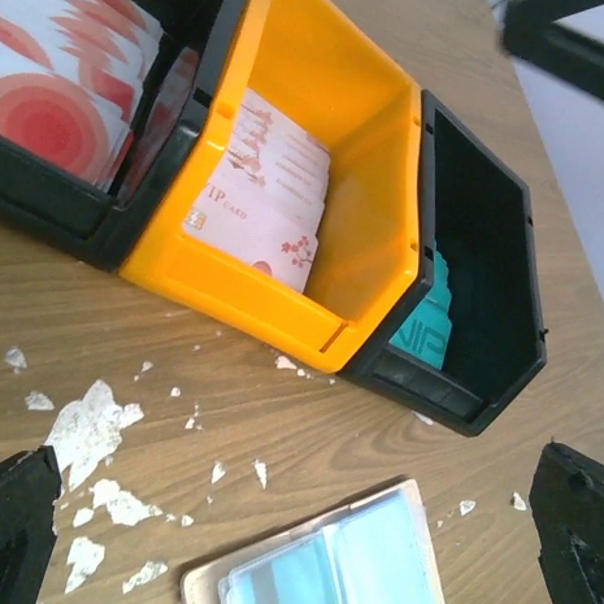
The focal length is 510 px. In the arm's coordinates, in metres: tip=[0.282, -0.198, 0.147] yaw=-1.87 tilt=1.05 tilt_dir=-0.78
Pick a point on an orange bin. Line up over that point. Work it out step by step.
Orange bin: pixel (298, 51)
Spot straight below the gripper: (68, 506)
Offset right in the image ≈ 0.070 m
Offset up in the image ≈ 0.240 m
Image right, in the arm's axes = (cos(yaw), sin(yaw)) = (cos(-1.87), sin(-1.87)) = (-0.295, -0.956)
Image up, in the arm's axes = (-sin(yaw), cos(yaw)) = (0.956, -0.295)
Move = offset right × image right + offset up × image up = 0.070 × (-0.295, -0.956) + 0.240 × (0.956, -0.295) = (0.209, -0.138) m
Target = tip + move = (0.282, -0.198) + (0.209, -0.138) = (0.491, -0.336) m
Length of the move = √(0.209² + (-0.138)²) = 0.250 m
Lined up to begin with (within 0.02 m)? 0.250 ≥ 0.02, so no
